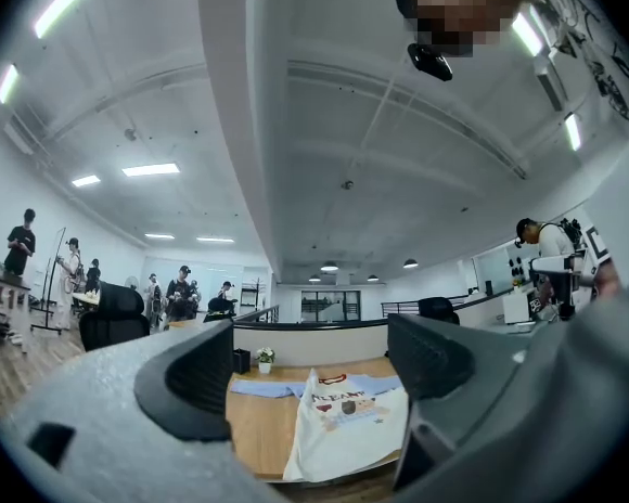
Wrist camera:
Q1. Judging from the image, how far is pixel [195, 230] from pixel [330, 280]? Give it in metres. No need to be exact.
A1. The distance is about 5.35 m.

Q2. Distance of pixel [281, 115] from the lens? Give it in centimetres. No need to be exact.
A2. Close to 189 cm.

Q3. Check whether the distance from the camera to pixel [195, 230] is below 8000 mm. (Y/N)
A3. Y

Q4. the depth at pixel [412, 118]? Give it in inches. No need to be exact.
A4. 72 in, roughly.

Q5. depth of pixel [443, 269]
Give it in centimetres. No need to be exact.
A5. About 518 cm from the camera.

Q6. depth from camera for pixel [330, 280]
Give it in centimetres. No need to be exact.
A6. Maybe 644 cm.

